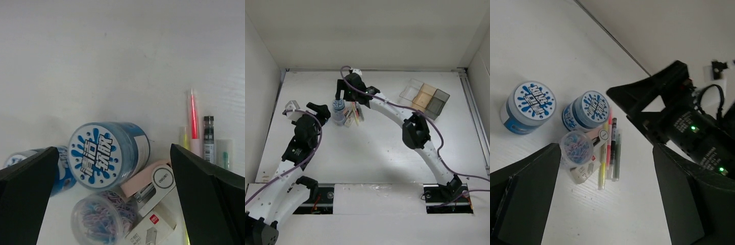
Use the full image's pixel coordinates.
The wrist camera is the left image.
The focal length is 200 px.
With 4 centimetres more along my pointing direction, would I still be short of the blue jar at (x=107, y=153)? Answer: no
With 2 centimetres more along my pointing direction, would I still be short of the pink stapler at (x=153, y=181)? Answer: no
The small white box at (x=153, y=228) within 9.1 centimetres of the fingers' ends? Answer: no
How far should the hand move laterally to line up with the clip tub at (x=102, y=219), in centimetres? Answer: left: 1.5 centimetres
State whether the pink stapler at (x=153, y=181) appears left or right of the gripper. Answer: right
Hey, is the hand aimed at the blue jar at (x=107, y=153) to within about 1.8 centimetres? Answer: no
